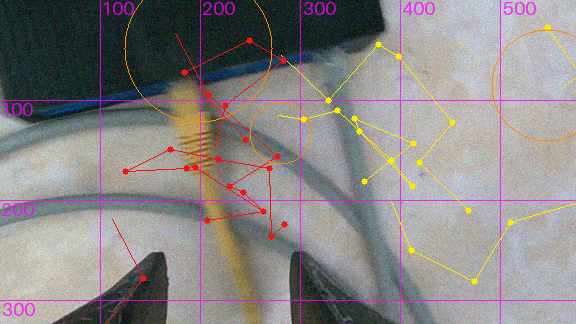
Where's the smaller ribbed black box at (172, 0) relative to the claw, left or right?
Left
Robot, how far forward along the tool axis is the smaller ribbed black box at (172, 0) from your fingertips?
0.079 m
